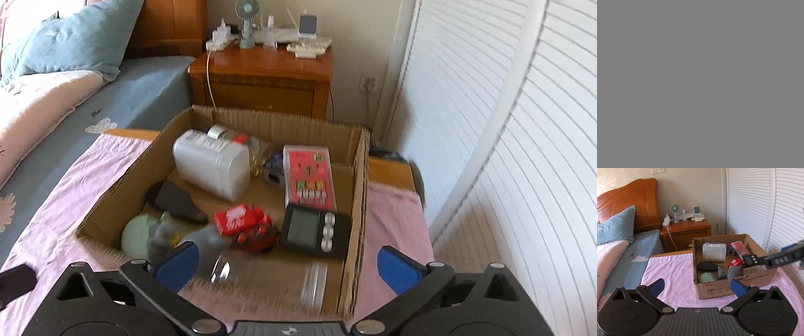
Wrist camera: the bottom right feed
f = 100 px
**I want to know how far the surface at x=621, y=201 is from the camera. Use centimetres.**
Around 79.7 cm

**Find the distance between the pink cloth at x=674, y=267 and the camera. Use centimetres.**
Around 38.9 cm

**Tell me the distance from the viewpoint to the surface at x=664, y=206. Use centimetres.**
Around 107.3 cm

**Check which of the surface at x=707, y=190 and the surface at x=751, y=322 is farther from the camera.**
The surface at x=707, y=190

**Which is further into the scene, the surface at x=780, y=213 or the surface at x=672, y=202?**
The surface at x=672, y=202

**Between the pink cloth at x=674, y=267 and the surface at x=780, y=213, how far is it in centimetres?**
Around 64.2 cm

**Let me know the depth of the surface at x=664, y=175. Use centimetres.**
Around 87.7 cm

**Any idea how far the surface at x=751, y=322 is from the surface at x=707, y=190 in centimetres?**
Around 130.9 cm

